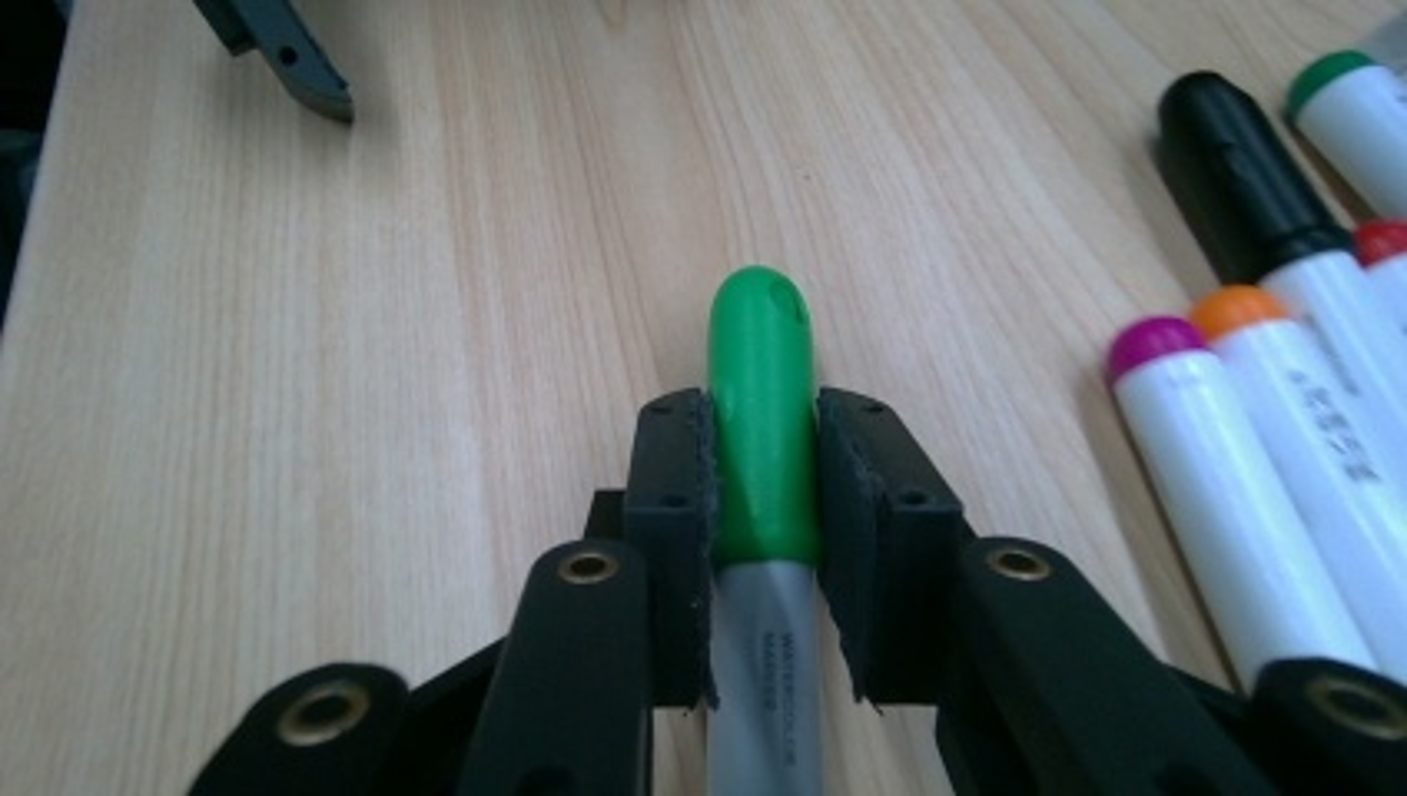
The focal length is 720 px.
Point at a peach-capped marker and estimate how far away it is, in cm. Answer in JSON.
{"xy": [1335, 472], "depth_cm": 10.3}
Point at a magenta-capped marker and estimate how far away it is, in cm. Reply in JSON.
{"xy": [1159, 336], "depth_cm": 11.4}
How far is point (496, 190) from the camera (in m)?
0.146
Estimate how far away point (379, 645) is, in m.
0.107
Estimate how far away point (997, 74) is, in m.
0.159
